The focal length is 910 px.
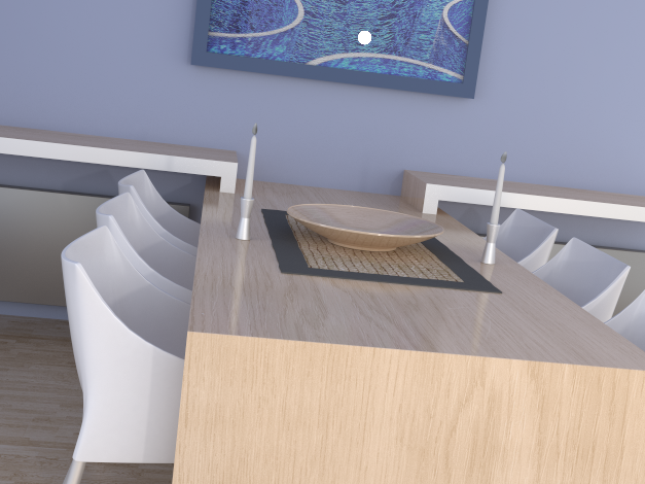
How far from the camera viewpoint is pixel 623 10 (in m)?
4.10

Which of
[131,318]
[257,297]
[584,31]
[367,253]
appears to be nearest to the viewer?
[257,297]

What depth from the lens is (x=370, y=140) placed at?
4094 mm

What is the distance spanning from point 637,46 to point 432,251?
1.90m

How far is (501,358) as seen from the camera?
6.06 ft

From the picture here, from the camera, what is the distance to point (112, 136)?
396 cm

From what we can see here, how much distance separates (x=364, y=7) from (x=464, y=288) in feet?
6.16

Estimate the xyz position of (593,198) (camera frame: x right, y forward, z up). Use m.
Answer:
(1.16, 3.91, 0.19)

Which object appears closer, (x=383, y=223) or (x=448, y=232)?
(x=383, y=223)

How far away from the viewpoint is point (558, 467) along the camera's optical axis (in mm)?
1909

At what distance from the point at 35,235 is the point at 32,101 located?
575mm

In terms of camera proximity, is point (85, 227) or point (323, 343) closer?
point (323, 343)

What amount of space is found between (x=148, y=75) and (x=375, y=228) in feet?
4.85

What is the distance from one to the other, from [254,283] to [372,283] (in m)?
0.33

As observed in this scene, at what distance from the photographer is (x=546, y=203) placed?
3760 mm

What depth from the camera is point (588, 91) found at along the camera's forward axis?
164 inches

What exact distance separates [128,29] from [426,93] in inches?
52.0

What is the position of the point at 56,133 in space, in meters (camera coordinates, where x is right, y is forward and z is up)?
(-1.13, 3.85, 0.46)

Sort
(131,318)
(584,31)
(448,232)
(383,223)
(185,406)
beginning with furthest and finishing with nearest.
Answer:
1. (584,31)
2. (448,232)
3. (383,223)
4. (131,318)
5. (185,406)

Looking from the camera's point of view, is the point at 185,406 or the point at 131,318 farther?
the point at 131,318

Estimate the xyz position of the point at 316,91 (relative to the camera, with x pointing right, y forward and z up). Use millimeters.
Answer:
(-27, 4023, 668)

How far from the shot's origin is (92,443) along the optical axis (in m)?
1.95

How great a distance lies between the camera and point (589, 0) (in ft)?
13.4
